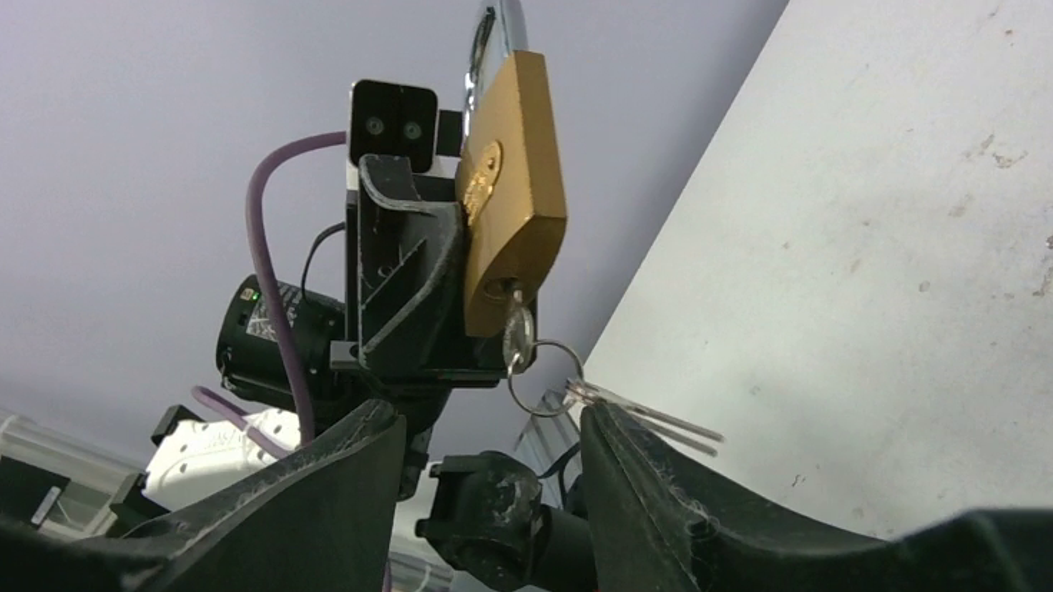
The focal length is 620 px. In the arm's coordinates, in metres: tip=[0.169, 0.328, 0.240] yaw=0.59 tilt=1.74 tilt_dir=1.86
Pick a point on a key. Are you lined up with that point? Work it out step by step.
Key: at (518, 333)
Going straight down, the gripper lands: below the picture
Error right in the picture ~ 0.009 m
Error up in the picture ~ 0.026 m
Picture right, in the arm's axes = (cos(yaw), sin(yaw)) = (cos(0.59), sin(0.59)) = (0.831, 0.556)
Picture up, in the arm's axes = (-sin(yaw), cos(yaw)) = (-0.556, 0.831)
Move = error right * picture right + error up * picture up = 0.009 * (0.831, 0.556) + 0.026 * (-0.556, 0.831) = (-0.007, 0.027) m
New position = tip + move = (0.169, 0.328) + (-0.007, 0.027) = (0.162, 0.355) m
Length of the move = sqrt((-0.007)**2 + 0.027**2) = 0.028 m
Lined up (within 0.02 m)? 0.028 >= 0.02, so no
